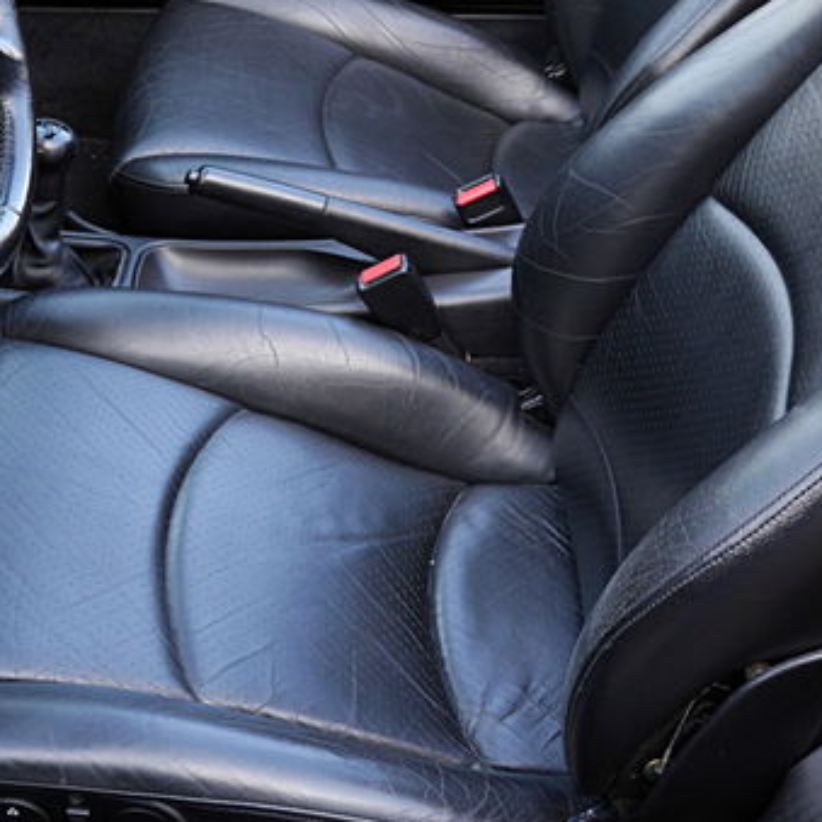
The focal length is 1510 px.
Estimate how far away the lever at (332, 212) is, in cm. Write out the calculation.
Edges: (189, 191), (515, 257)
Physical span ≈ 31.9 cm
Apparent span = √((515 − 189)² + (257 − 191)²) = 333 px
Depth = focal length × physical span ÷ apparent span = 1510 × 31.9 ÷ 333 = 144.7 cm
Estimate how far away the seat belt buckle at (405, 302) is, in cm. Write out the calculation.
Edges: (400, 254), (450, 349)
Physical span ≈ 9.8 cm
Apparent span = √((450 − 400)² + (349 − 254)²) = 107 px
Depth = focal length × physical span ÷ apparent span = 1510 × 9.8 ÷ 107 = 138.3 cm
